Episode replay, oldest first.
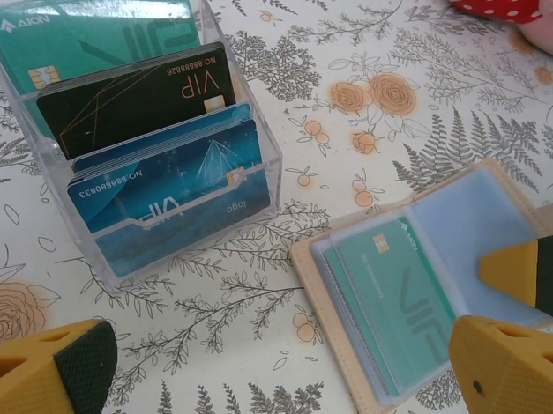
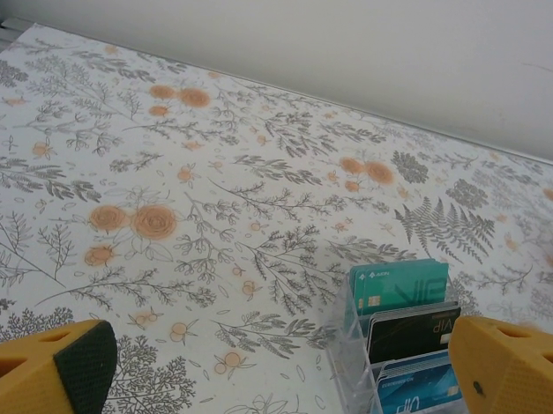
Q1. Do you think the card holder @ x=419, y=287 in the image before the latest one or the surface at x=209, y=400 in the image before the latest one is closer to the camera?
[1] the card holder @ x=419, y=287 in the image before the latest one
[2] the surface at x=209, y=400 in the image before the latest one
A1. 2

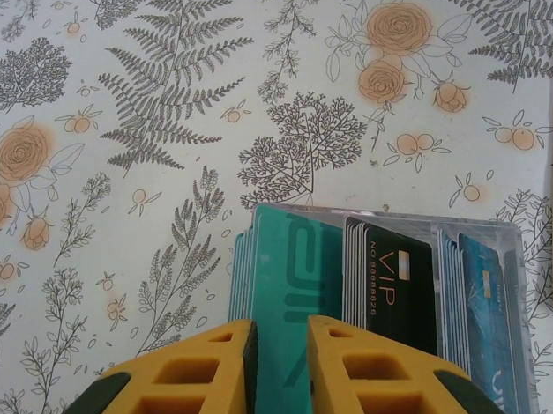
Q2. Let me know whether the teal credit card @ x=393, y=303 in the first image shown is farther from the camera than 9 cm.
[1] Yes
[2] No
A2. 1

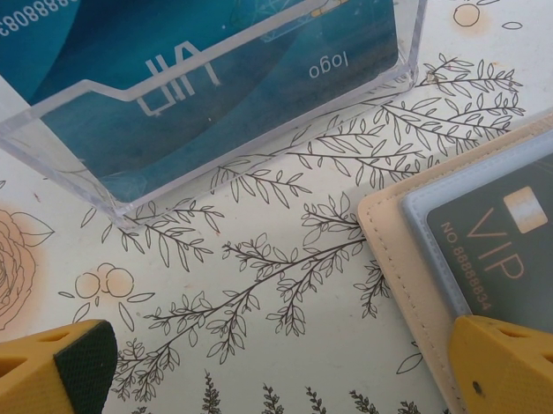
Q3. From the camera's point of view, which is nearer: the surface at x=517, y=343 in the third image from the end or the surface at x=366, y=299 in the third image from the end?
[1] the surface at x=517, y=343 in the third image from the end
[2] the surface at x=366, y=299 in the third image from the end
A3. 1

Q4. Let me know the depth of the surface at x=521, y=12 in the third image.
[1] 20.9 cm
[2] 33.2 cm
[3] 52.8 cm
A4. 1

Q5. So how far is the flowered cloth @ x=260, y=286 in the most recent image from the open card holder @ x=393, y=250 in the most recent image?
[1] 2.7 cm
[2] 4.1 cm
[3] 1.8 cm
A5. 2

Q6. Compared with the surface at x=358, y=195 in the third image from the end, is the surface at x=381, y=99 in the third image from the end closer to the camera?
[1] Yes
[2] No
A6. 2

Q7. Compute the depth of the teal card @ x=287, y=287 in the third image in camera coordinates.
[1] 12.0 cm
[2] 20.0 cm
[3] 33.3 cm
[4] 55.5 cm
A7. 1

